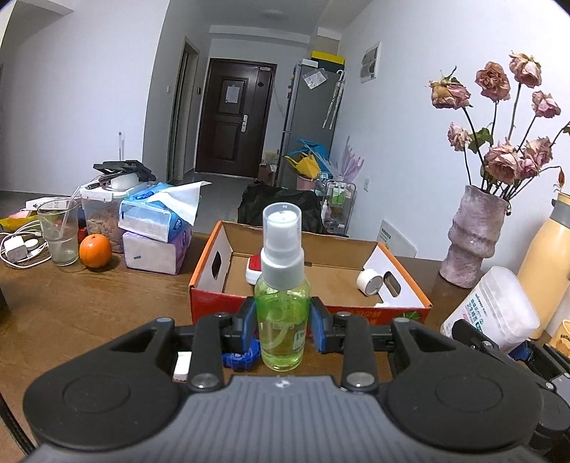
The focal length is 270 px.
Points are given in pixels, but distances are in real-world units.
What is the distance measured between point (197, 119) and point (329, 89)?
253.3 centimetres

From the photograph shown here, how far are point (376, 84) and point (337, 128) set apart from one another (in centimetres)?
102.3

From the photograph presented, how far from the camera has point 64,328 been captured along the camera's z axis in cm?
25.5

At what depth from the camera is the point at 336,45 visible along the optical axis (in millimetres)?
2945

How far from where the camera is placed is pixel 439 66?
0.98 m

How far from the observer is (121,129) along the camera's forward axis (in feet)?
7.15

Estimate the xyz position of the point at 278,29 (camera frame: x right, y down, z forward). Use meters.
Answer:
(-0.087, -3.405, 3.375)

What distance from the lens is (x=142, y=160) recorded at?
237.7 cm

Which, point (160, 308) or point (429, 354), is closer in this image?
point (429, 354)

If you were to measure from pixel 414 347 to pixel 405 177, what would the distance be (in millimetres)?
1485

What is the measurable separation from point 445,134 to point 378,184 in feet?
2.35

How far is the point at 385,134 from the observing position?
1.63m

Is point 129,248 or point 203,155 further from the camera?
point 203,155

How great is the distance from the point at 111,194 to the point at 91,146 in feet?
8.68

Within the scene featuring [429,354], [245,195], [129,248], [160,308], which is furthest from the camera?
[245,195]

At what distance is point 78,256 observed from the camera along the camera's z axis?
401mm

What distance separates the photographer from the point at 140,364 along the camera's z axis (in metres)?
0.06

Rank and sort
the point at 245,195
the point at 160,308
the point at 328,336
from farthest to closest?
1. the point at 245,195
2. the point at 160,308
3. the point at 328,336

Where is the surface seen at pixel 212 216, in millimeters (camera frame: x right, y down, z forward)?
(-754, -222, 2755)

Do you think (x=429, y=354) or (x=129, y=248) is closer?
(x=429, y=354)

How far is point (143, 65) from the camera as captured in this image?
195.6cm

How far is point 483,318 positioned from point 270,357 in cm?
16.6

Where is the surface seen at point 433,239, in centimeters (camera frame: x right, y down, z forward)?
(67.8, 1.0, 107.2)
